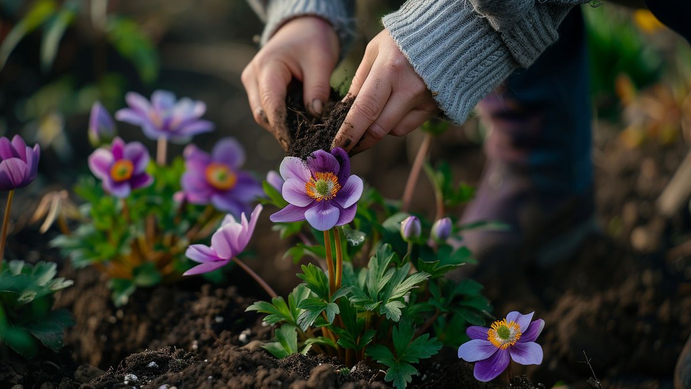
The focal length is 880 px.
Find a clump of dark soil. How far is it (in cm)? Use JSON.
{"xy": [311, 125], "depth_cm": 68.5}
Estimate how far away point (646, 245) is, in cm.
103.0
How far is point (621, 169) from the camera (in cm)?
117.2
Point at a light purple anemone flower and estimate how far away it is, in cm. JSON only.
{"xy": [165, 116], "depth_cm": 86.5}
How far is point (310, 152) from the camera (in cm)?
67.1
